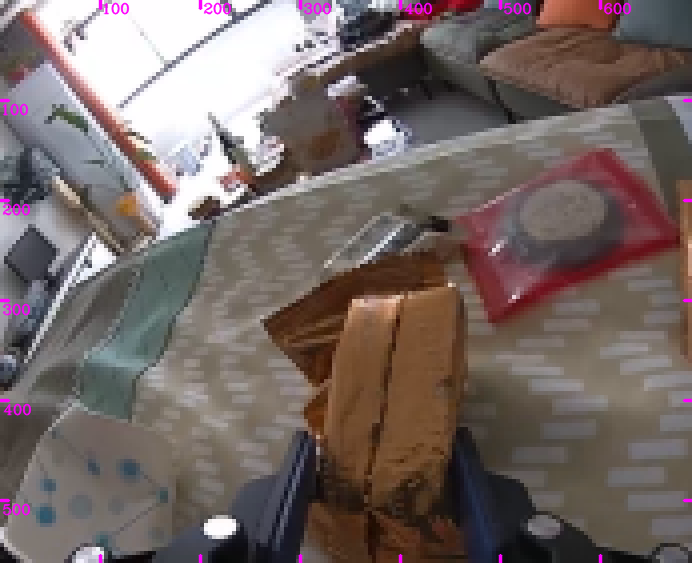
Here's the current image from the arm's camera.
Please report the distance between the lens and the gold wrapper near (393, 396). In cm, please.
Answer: 11.4cm
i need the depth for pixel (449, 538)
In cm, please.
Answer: 9.5cm
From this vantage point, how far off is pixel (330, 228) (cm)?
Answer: 24.2cm
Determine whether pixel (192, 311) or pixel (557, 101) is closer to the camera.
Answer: Pixel (192, 311)
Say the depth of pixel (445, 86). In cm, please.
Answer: 210.8cm
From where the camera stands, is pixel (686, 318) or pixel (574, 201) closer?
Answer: Pixel (686, 318)
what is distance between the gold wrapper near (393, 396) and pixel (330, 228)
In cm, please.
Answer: 14.2cm
